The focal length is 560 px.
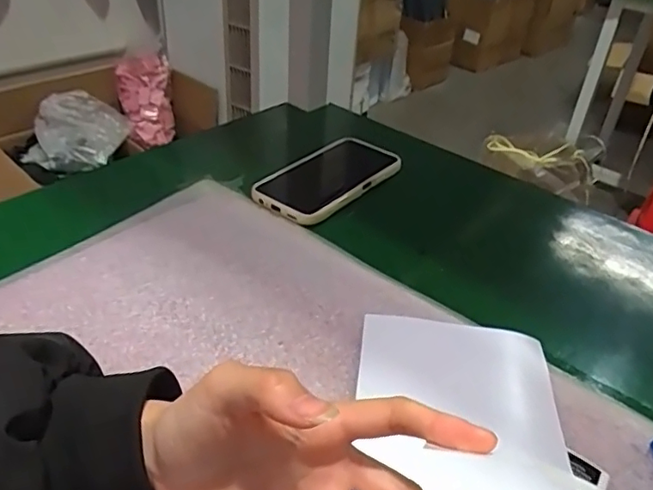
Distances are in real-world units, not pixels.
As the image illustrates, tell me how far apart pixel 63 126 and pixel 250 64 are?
576 millimetres

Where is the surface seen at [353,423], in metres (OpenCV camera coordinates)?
(0.011, 0.074, 0.233)

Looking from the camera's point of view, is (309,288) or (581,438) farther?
(309,288)

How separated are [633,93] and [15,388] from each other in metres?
2.556

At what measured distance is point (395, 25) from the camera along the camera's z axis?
251.5cm

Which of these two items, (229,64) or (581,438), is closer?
(581,438)

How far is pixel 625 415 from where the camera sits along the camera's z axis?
0.356 metres

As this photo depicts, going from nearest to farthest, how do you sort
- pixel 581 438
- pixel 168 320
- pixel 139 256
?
pixel 581 438 → pixel 168 320 → pixel 139 256

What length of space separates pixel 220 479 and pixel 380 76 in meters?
2.583

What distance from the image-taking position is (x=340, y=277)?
0.441 meters

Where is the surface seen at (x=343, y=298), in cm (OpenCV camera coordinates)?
(1.3, 4.0, 42.0)

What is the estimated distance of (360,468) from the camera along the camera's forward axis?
0.802ft

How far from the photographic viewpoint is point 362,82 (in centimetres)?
253.7

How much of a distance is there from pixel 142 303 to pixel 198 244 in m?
0.080

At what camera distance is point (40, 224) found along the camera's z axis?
0.552 meters

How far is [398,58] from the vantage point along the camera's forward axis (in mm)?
2692

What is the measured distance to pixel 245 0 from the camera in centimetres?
168.4

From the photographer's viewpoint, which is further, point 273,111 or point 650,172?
point 650,172

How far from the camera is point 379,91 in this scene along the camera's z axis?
270.4 centimetres

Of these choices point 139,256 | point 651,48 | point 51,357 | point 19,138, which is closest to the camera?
point 51,357

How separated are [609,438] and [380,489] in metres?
0.185

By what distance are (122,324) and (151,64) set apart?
1713mm

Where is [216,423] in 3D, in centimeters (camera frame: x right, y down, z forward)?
(-4.3, 7.0, 22.3)
